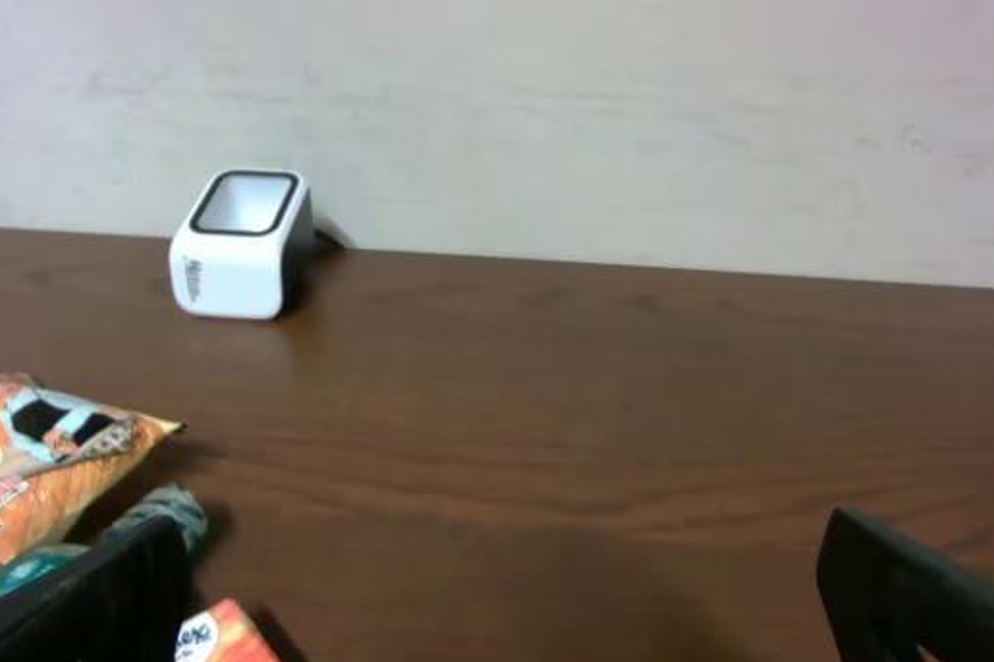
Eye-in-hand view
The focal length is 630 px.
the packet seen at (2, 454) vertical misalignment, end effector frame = 92 millimetres down.
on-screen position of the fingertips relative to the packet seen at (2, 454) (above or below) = Below.
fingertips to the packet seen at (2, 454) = 292 millimetres.
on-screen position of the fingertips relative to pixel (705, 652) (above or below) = Above.
